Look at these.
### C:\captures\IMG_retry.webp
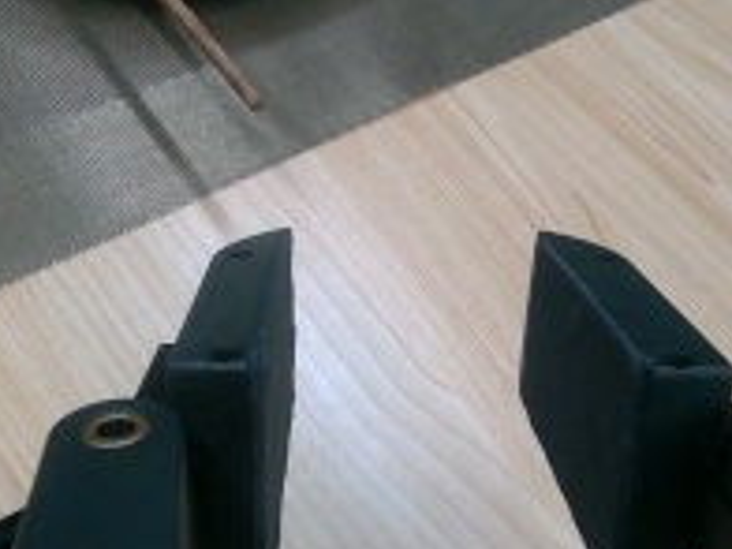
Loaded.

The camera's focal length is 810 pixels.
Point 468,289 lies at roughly 27 centimetres from the camera.
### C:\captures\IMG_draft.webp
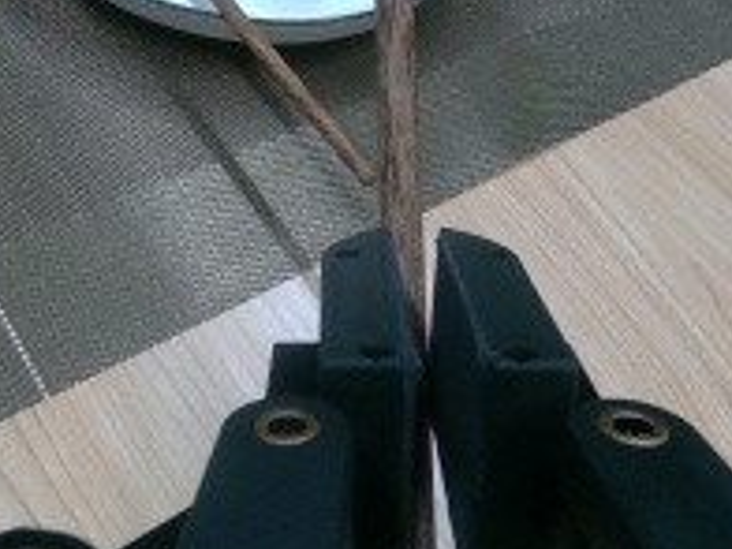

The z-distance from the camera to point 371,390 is 8 centimetres.
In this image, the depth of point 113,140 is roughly 26 centimetres.
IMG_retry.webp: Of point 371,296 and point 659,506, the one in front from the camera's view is point 659,506.
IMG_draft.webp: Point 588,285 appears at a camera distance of 27 centimetres.
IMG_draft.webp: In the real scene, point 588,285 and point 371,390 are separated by 20 centimetres, point to point.
